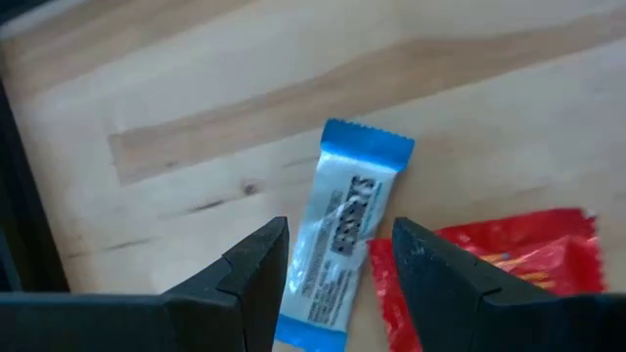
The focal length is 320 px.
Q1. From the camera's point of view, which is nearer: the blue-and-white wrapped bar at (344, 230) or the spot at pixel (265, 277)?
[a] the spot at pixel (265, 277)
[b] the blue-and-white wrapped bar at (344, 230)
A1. a

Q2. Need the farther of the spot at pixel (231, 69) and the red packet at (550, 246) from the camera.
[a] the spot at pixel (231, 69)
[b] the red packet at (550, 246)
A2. a

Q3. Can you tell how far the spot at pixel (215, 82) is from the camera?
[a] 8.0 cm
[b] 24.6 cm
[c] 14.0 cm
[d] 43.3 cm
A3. c

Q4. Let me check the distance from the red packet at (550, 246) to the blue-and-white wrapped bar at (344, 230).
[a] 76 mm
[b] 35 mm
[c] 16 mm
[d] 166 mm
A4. a

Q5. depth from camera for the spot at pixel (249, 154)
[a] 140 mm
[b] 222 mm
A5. a

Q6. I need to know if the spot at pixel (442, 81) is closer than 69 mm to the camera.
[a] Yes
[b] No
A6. b

